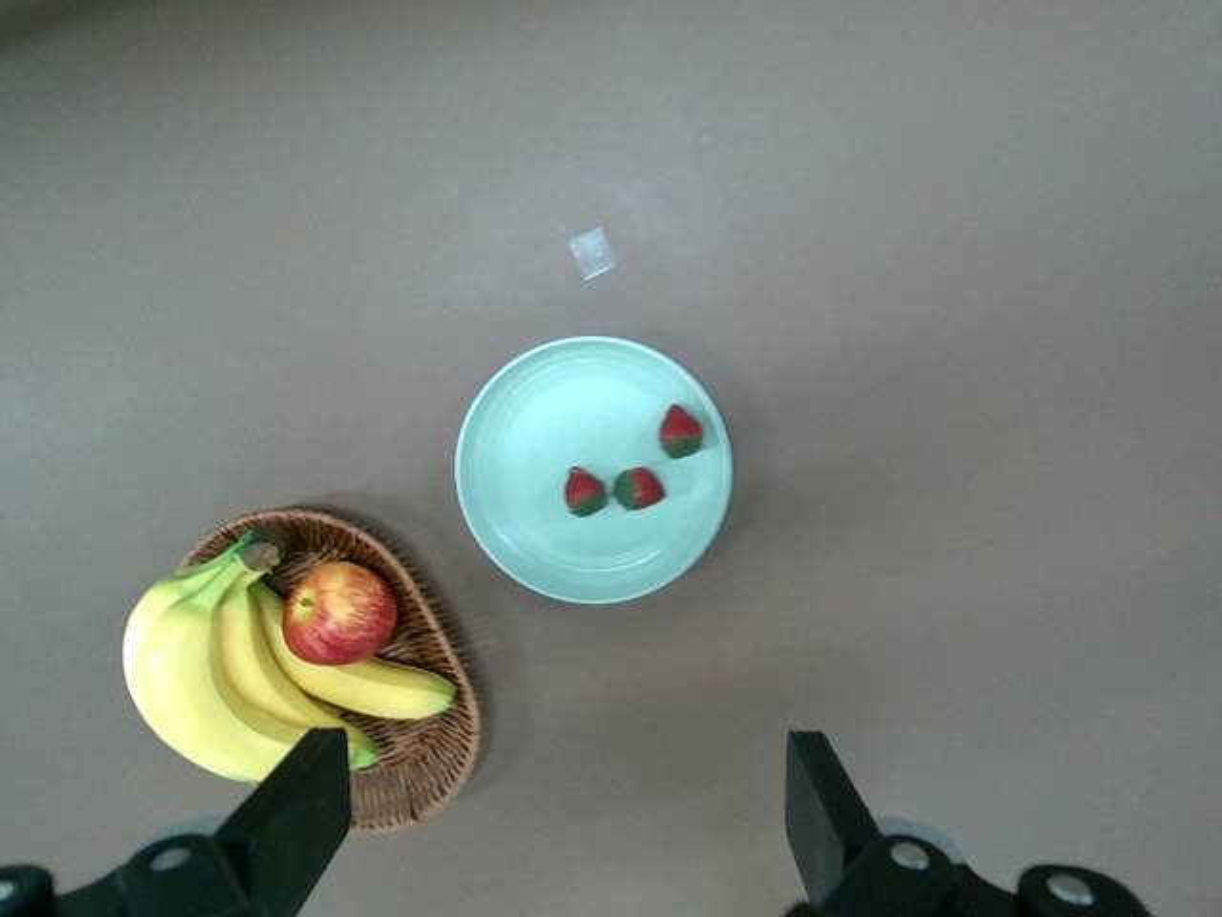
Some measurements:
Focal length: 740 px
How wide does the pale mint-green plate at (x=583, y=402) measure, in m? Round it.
0.20 m
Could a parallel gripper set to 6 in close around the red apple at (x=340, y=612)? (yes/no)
yes
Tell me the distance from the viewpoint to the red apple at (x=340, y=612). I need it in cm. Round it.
51 cm
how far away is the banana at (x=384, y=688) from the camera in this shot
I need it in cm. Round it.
55 cm
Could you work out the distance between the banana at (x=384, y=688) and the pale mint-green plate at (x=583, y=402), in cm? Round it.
26 cm
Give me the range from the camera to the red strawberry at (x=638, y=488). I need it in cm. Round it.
53 cm
